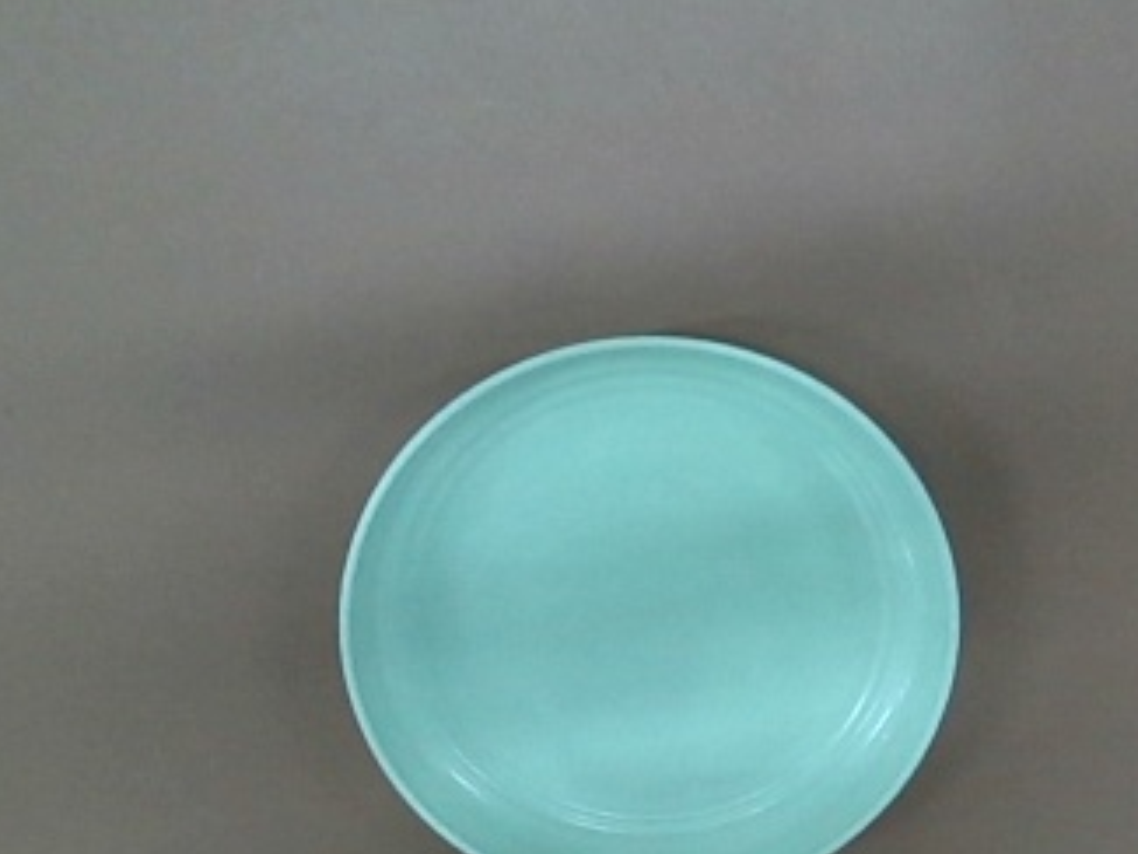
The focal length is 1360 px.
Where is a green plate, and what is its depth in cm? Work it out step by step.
Location: (649, 582)
Edges: (341, 621), (957, 621)
Span in the image = 957 - 341 = 616 px
True span ≈ 19.6 cm
Depth = focal length · true span / span in the image = 1360 · 19.6 / 616 = 43.3 cm
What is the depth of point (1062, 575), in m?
0.46
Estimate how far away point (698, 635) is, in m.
0.46
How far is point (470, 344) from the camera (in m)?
0.43
